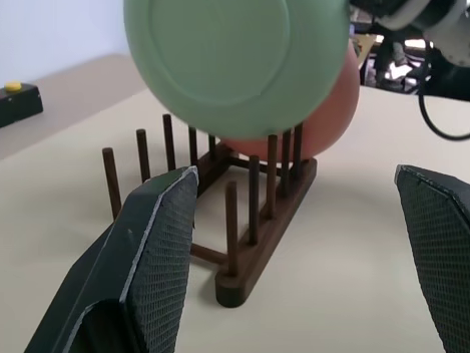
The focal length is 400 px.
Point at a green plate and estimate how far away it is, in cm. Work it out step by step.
Location: (237, 17)
Endpoints: (125, 21), (348, 21)
Apparent size = 348 - 125 = 223 px
Real size ≈ 16.2 cm
Depth = focal length · real size / apparent size = 400 · 16.2 / 223 = 29.1 cm
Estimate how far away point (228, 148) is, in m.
0.447
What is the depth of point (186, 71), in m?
0.298
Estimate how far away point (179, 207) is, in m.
0.090
